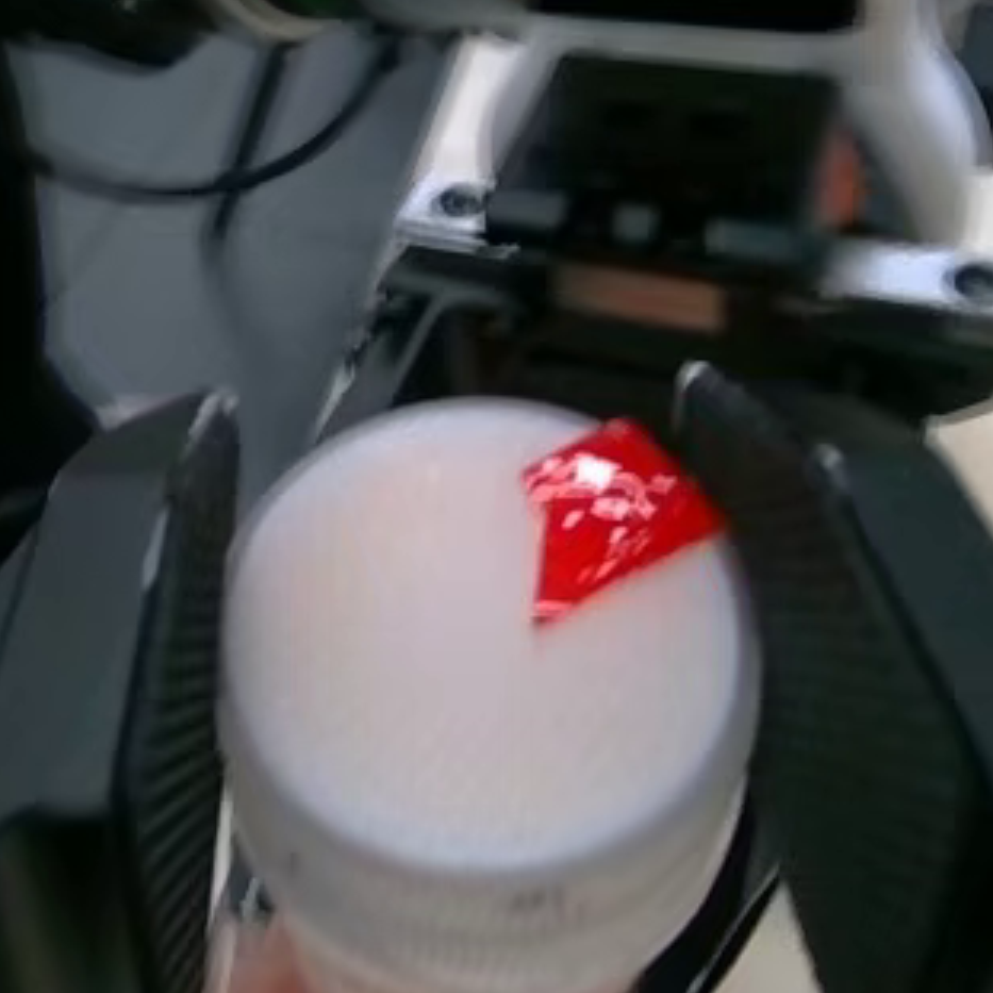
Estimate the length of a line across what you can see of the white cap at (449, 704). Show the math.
Actual size: about 3.4 cm
Edges: (225, 704), (755, 704)
Size in the image = 755 - 225 = 530 px
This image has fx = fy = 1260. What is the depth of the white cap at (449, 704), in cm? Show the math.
Depth = focal length * actual size / size in the image = 1260 * 3.4 / 530 = 8.1 cm
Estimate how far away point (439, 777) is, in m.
0.08
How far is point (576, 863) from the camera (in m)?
0.08
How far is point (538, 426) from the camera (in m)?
0.09
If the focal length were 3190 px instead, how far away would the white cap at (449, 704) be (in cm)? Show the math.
Depth = focal length * actual size / size in the image = 3190 * 3.4 / 530 = 20.5 cm
